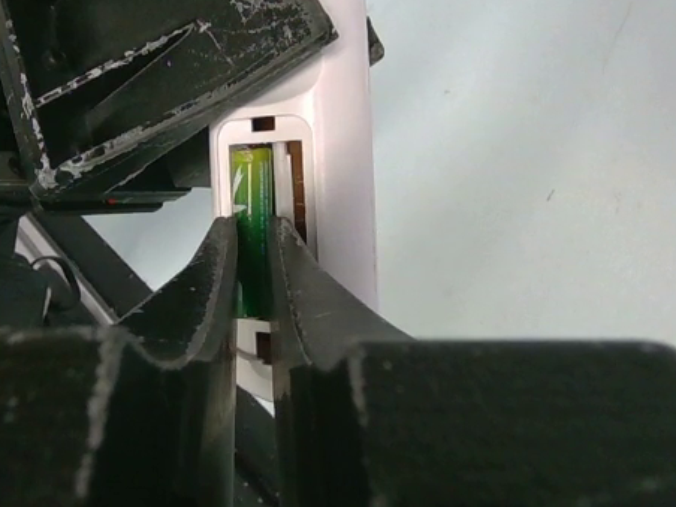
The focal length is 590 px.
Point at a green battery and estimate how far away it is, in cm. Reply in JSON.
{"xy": [250, 162], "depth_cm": 14.5}
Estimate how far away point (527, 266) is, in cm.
37.7
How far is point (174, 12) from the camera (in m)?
0.147
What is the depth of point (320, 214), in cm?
14.0
